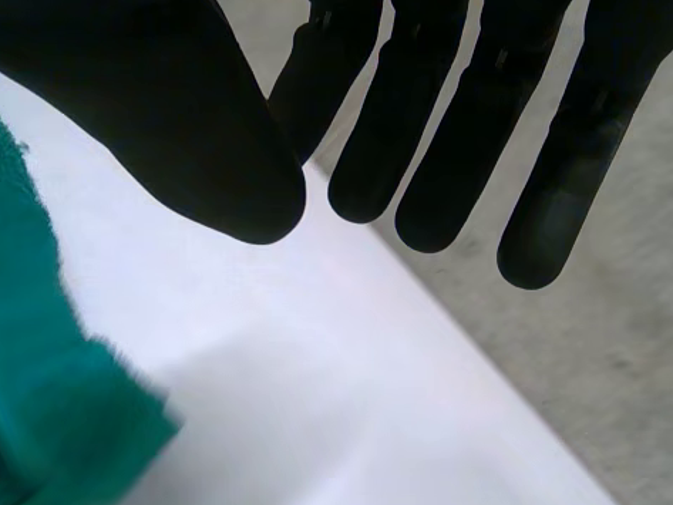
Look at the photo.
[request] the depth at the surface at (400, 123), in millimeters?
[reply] approx. 136 millimeters
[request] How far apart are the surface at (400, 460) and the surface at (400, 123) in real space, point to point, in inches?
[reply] approx. 12 inches
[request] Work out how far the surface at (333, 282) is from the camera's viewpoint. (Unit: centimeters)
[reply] approx. 53 centimeters
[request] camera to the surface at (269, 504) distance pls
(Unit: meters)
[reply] approx. 0.29 meters
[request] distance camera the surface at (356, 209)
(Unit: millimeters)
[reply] approx. 138 millimeters
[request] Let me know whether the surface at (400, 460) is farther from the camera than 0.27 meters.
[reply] yes
